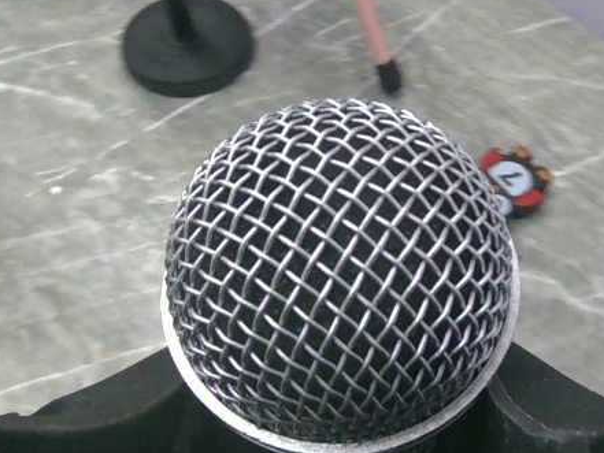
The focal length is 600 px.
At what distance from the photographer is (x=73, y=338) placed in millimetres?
397

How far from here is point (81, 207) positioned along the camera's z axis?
44.7 cm

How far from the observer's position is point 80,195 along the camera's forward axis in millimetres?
452

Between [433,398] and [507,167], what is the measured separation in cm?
37.6

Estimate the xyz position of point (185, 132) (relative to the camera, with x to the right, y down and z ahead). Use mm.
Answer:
(-88, -74, 477)

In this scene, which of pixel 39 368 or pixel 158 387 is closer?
pixel 158 387

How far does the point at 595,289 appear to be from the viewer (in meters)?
0.389

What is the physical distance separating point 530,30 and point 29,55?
0.436 metres

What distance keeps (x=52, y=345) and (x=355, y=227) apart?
0.367 m

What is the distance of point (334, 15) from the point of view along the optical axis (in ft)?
1.766

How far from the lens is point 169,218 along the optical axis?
437 millimetres

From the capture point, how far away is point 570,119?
465 millimetres

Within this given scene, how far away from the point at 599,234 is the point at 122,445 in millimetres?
419

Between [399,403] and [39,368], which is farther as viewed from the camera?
[39,368]

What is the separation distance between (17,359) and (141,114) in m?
0.202

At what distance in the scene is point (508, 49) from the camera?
0.508 meters

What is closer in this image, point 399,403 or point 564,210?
point 399,403

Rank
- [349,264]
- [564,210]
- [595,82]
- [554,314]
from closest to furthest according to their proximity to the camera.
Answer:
[349,264], [554,314], [564,210], [595,82]

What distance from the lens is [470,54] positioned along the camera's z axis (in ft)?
1.665

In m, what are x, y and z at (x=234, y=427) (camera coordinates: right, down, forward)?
(-0.009, 0.027, 0.083)

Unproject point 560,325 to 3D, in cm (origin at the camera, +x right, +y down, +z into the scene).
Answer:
(17.3, 6.6, 37.8)

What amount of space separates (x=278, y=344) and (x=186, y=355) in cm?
1.7

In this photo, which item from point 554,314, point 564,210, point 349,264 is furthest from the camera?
point 564,210
